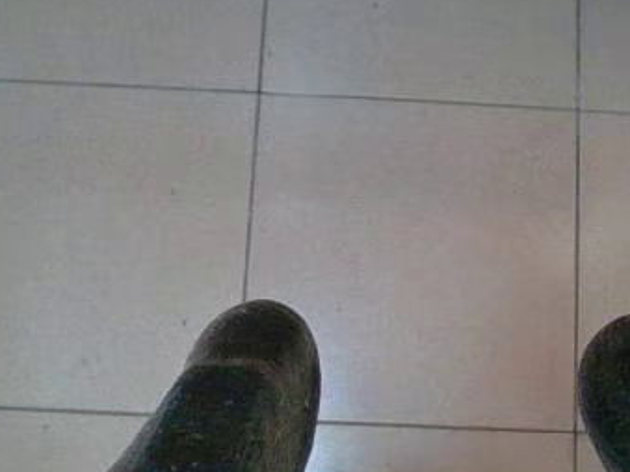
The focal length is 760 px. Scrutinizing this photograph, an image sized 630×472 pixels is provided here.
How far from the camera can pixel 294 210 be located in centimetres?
69.3

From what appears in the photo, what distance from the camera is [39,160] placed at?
0.717 metres

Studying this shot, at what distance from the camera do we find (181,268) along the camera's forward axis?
691 mm

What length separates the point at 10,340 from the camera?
690 mm

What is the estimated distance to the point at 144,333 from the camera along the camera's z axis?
0.683 m

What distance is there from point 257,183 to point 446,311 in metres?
0.209

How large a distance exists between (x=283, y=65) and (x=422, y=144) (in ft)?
0.489

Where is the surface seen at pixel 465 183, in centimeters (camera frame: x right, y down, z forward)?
(14.0, -4.9, 68.6)

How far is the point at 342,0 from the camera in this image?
722 mm

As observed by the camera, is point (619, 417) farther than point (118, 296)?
No

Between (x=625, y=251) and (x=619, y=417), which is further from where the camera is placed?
(x=625, y=251)

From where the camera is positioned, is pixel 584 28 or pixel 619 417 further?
pixel 584 28

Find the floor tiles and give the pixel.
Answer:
(413, 229)

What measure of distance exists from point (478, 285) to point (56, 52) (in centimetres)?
44.4

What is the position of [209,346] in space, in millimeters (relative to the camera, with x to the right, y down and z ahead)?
(-12, 13, 86)

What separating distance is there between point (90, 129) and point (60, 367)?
217 mm

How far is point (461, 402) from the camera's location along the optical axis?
2.139ft

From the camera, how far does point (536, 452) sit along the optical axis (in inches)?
25.18
